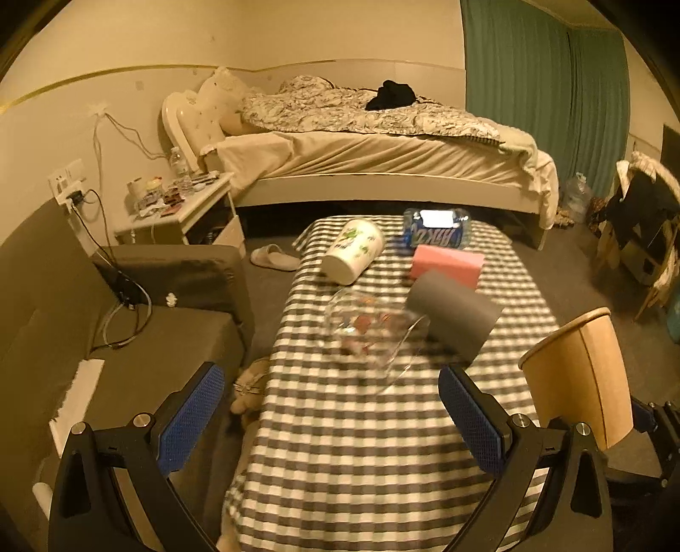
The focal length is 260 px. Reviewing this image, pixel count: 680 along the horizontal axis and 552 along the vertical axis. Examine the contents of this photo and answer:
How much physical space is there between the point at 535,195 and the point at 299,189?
4.228 ft

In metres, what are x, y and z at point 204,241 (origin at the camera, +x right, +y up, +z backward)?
(-0.622, 0.247, -1.176)

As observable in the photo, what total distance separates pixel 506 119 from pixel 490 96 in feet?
1.059

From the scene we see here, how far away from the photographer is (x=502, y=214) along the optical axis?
1476 mm

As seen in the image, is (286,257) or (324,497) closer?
(324,497)

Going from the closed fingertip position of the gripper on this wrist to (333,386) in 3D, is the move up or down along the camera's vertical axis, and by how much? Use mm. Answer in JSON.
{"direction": "down", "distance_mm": 64}

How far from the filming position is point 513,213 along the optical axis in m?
1.494

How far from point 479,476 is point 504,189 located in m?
1.371

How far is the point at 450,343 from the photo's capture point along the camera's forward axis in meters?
0.256

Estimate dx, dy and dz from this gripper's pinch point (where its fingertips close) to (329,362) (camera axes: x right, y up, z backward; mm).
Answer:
(-1, -44, -151)

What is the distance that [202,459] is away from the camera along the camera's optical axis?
44.5 centimetres

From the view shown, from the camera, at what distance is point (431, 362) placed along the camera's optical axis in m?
0.270

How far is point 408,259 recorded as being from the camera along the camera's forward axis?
1.342 feet

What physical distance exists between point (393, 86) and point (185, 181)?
5.157 feet

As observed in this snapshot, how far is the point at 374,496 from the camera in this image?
171mm

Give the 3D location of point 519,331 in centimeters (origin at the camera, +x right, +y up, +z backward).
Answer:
(25.6, -5.5, -28.2)

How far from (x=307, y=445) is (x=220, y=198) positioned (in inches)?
47.29

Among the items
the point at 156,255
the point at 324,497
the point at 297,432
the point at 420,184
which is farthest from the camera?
the point at 420,184

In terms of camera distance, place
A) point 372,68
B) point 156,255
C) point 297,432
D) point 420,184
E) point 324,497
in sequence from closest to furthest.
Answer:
point 324,497, point 297,432, point 156,255, point 420,184, point 372,68

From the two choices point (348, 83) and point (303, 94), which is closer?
point (303, 94)

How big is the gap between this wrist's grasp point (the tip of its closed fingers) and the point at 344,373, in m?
0.150

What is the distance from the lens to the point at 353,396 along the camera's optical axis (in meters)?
0.249

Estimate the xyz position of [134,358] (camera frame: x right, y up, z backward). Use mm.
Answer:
(-504, -174, -523)

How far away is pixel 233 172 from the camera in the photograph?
3.562ft

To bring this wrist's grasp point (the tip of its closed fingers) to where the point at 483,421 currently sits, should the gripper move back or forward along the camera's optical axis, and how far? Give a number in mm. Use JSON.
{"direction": "back", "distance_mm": 61}

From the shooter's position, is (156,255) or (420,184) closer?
(156,255)
